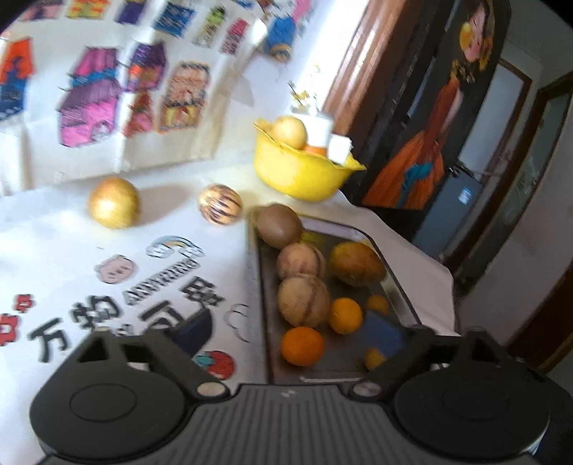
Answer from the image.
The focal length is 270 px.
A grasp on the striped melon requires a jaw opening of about 5.5 centimeters.
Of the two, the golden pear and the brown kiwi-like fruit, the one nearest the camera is the golden pear.
